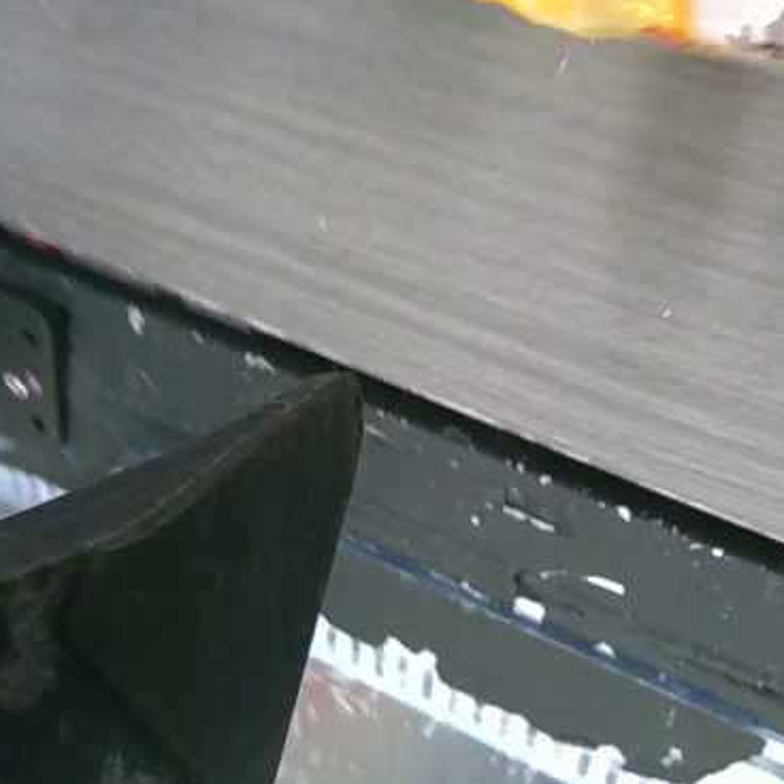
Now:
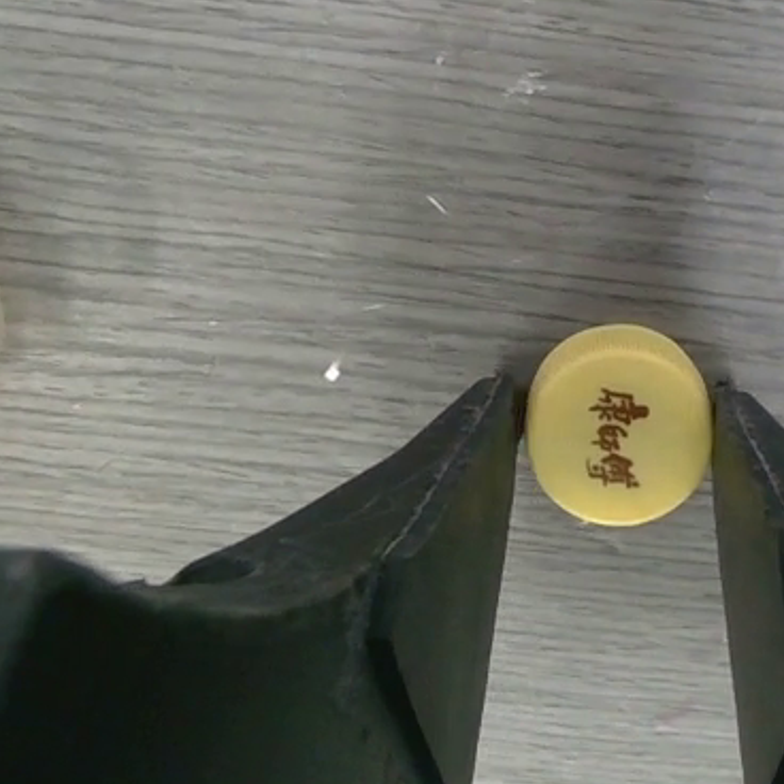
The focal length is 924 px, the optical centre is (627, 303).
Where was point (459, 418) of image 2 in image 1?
on the gripper
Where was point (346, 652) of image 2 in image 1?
on the gripper
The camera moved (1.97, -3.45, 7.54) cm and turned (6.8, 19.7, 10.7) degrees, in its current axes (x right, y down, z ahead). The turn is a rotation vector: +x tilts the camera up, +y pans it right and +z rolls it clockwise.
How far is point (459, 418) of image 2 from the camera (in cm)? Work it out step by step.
Same point in image 1: it moves with the camera, so can't triangulate
Depth ~ 12.5 cm
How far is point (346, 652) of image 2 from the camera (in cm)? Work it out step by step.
Same point in image 1: it moves with the camera, so can't triangulate
Depth ~ 6.8 cm
